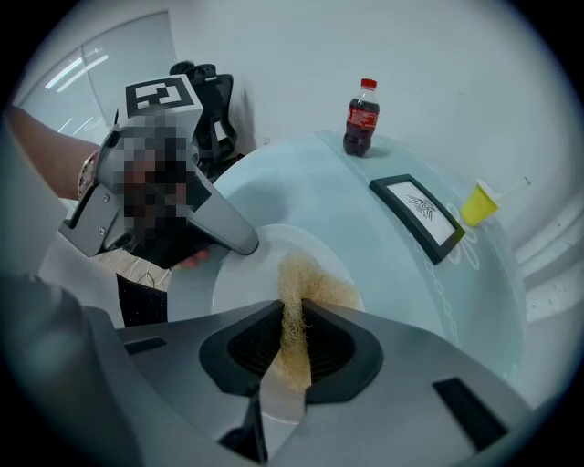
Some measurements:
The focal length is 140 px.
Input: camera to the spot at column 384, row 211 longer than camera to the spot at column 249, row 326? Return JSON.
Output: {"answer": true}
Input: distance the spot at column 291, row 300 and the spot at column 378, row 243
Give it in centimeters. Return JSON.
Output: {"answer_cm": 12.1}
Input: Can you measure the spot at column 286, row 320 to the spot at column 296, row 337? Give it in centimeters. Return JSON.
Output: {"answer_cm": 1.6}
Input: Does the spot at column 286, row 320 appear closer to the camera than the spot at column 378, row 243 in this picture? Return JSON.
Output: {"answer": true}
